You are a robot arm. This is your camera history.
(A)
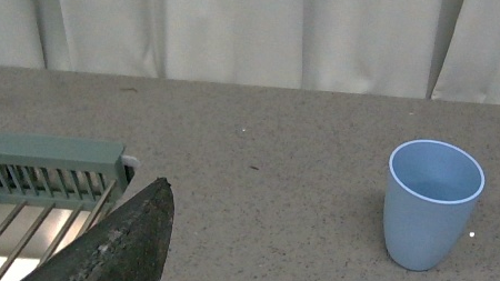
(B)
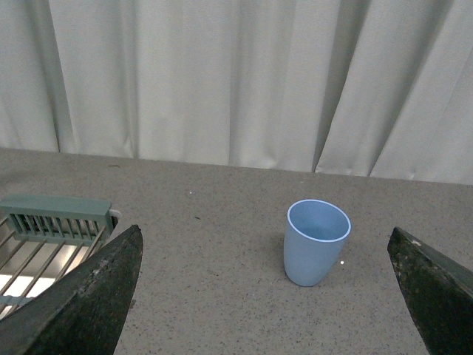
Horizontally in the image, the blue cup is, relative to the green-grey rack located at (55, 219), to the right.
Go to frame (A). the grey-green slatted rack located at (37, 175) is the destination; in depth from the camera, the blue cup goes farther
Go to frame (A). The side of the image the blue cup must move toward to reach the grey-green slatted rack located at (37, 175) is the left.
